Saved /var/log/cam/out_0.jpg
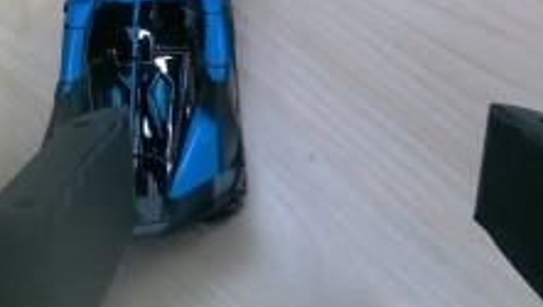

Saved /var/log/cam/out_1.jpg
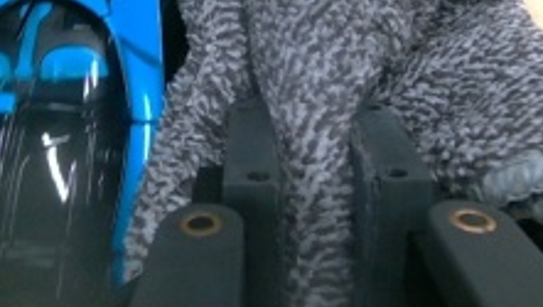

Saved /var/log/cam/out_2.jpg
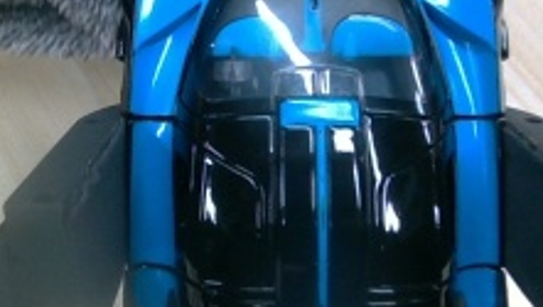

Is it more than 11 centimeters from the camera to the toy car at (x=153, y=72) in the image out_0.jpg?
yes
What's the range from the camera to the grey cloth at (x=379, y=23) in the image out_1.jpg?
7.8 centimeters
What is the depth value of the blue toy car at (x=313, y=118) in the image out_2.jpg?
7.5 centimeters
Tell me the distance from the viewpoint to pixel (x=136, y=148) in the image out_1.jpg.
9.4 centimeters
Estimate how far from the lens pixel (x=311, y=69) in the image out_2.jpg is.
7.6 centimeters
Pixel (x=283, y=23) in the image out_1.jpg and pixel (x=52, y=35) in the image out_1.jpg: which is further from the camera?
pixel (x=52, y=35) in the image out_1.jpg
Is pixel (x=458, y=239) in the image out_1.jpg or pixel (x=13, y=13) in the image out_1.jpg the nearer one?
pixel (x=458, y=239) in the image out_1.jpg
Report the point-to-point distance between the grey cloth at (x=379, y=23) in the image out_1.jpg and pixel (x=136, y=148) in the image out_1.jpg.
4.7 centimeters
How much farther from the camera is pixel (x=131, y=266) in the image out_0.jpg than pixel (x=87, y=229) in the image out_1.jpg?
9.5 centimeters
